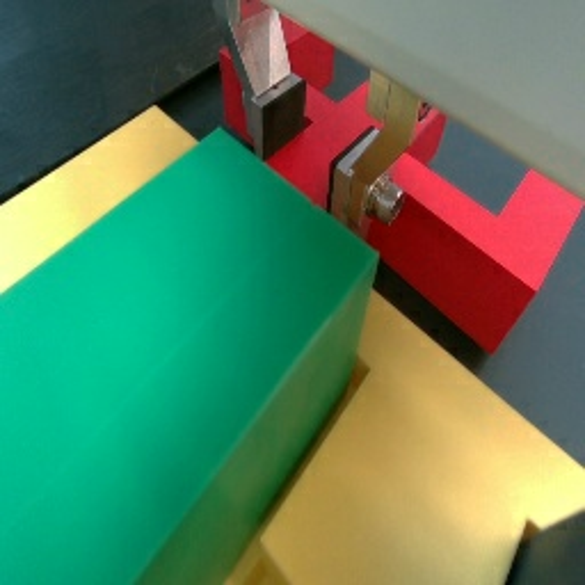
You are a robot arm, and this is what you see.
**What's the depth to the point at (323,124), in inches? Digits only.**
5.8

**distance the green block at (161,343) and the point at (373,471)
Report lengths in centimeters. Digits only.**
4.2

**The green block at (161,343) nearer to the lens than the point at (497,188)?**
Yes

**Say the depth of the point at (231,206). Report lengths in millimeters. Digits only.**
58

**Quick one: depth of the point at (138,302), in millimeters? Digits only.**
49

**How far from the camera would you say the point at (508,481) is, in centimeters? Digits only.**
6.4

